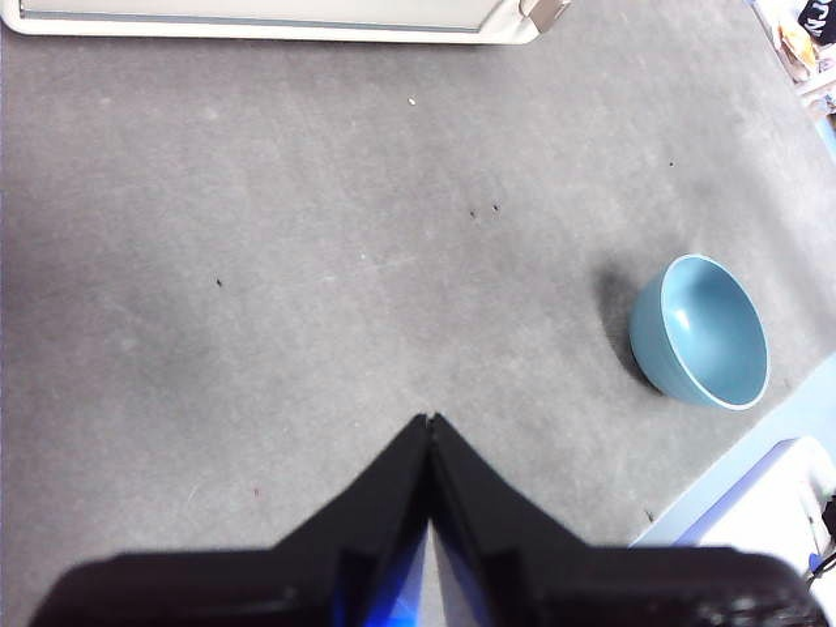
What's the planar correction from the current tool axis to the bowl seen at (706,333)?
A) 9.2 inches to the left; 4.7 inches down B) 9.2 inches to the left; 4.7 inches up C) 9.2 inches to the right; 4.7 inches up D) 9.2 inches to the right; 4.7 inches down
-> D
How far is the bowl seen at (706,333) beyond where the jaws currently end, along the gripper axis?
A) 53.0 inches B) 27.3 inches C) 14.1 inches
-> C
